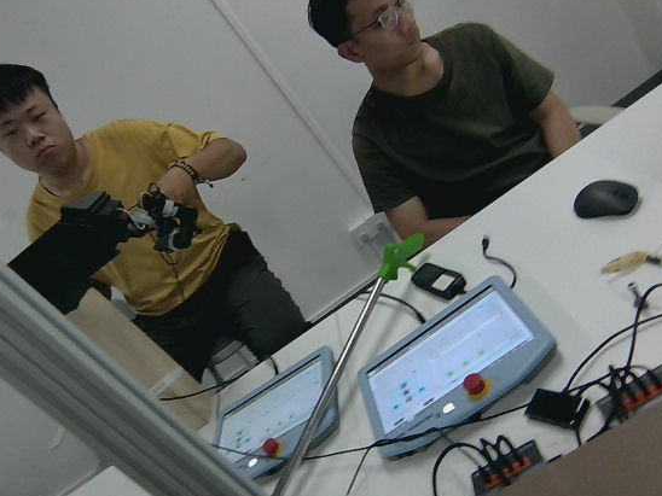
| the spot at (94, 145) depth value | 1420 mm |
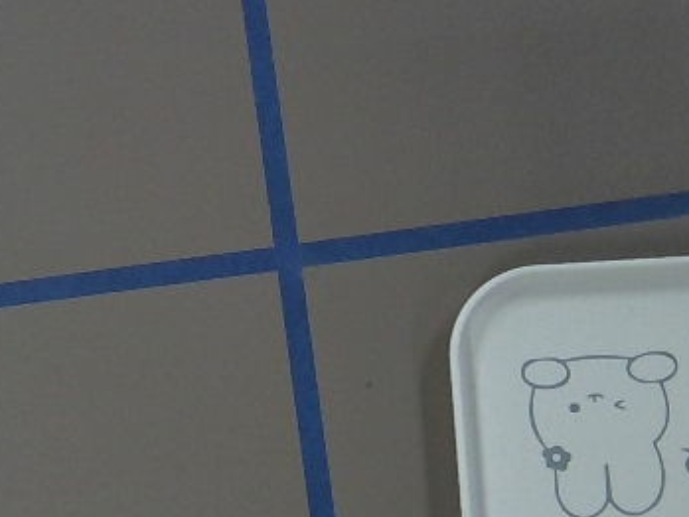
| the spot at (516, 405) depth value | 367 mm |
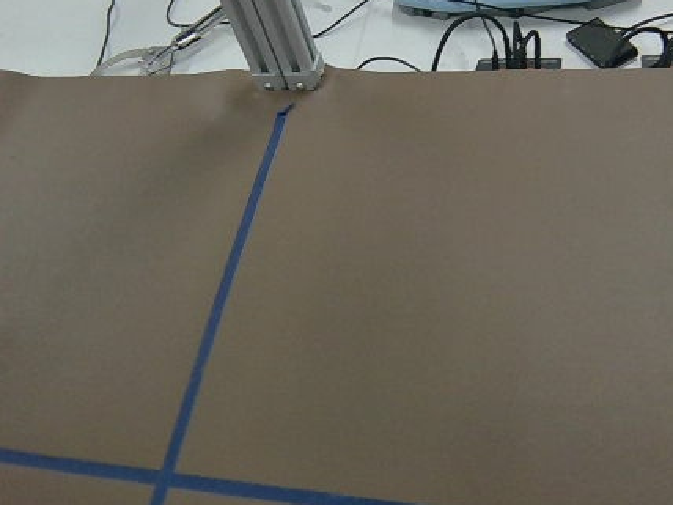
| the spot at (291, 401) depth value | 531 mm |
